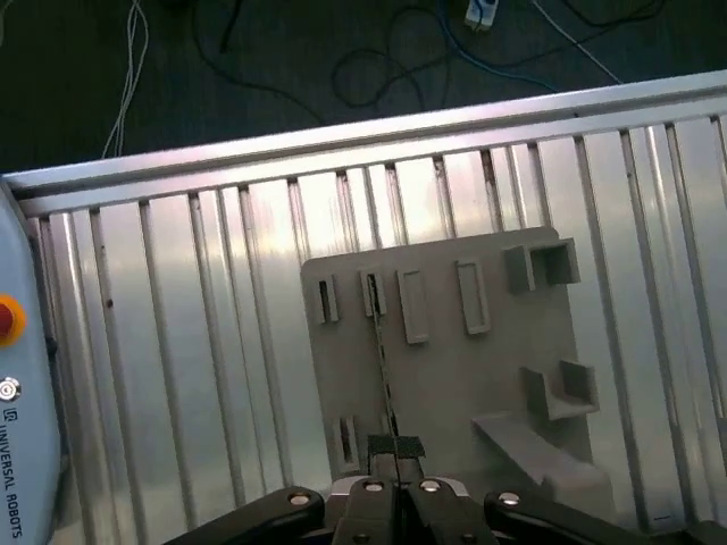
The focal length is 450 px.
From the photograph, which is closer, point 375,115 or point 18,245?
point 18,245

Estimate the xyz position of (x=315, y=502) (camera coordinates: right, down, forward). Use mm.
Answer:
(-11, 53, 107)

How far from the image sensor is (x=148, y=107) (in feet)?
3.853

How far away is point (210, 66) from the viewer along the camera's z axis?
1179mm

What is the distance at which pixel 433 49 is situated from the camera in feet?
3.935

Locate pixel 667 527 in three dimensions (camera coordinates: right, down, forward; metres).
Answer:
(0.245, 0.199, 0.357)

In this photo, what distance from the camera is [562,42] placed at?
3.995ft

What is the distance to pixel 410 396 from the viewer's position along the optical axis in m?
0.351

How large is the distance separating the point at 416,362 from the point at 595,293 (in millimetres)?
158

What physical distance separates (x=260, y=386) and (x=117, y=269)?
0.482 feet

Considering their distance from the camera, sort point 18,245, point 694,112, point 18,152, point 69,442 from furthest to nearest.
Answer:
point 18,152 > point 694,112 > point 69,442 > point 18,245

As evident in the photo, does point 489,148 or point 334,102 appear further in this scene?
point 334,102

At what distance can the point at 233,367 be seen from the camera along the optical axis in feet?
1.167

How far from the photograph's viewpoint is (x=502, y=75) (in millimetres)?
1205

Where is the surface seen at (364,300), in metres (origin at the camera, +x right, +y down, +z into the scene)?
(0.002, 0.016, 0.351)

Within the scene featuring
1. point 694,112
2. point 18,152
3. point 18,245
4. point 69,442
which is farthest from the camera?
point 18,152

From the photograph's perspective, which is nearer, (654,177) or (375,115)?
(654,177)

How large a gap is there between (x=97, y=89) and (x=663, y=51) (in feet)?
5.059

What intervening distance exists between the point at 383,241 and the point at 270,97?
968 mm

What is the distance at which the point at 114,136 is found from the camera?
1171mm

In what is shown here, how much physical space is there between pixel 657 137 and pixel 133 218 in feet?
1.423

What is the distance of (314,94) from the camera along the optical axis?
1.183m

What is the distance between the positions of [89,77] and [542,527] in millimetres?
1445
